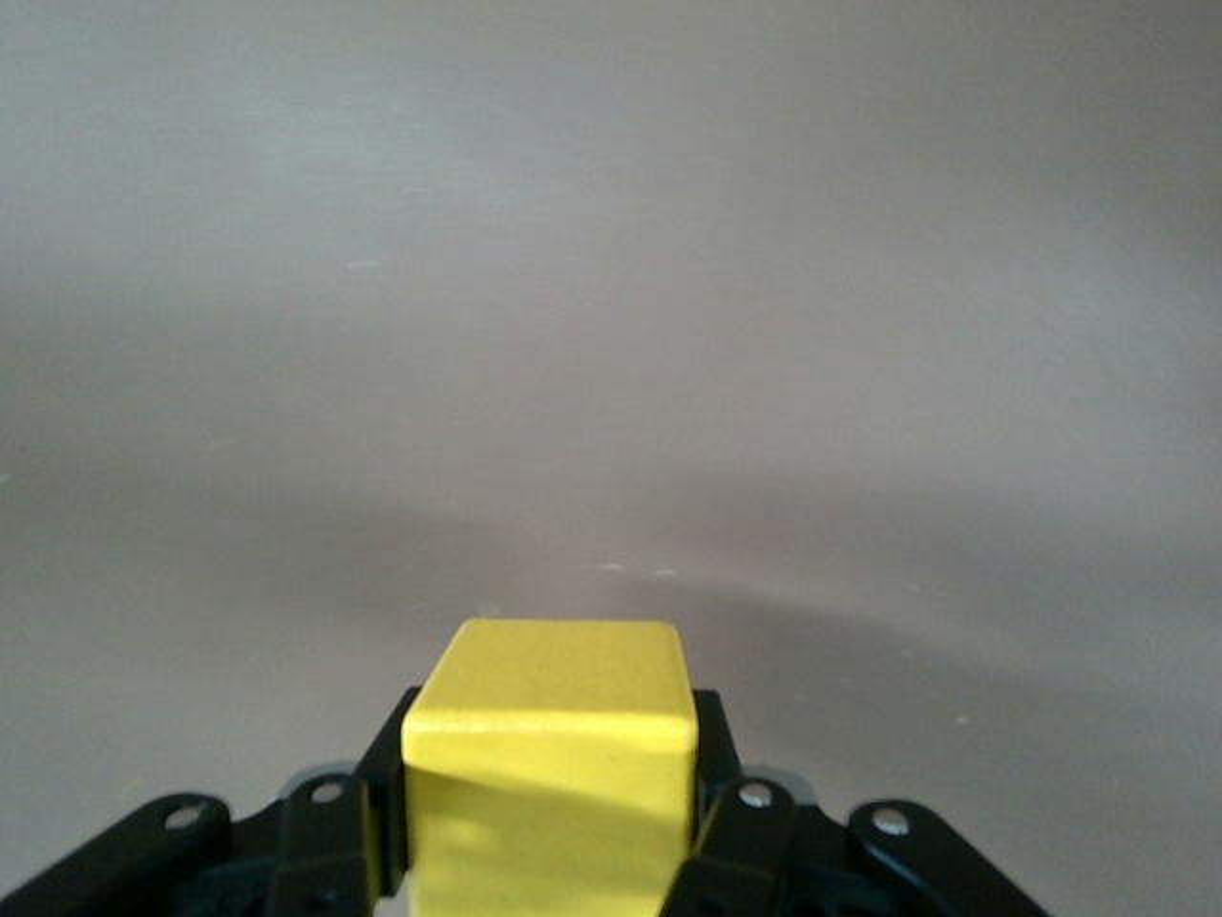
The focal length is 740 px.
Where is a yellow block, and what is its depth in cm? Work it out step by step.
Position in the image: (548, 730)
Edges: (407, 767), (694, 767)
Size in the image = 694 - 407 = 287 px
Actual size ≈ 4.8 cm
Depth = focal length · actual size / size in the image = 740 · 4.8 / 287 = 12.4 cm
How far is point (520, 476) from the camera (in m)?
0.286
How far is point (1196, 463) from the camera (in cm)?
26.0
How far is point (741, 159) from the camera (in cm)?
25.7
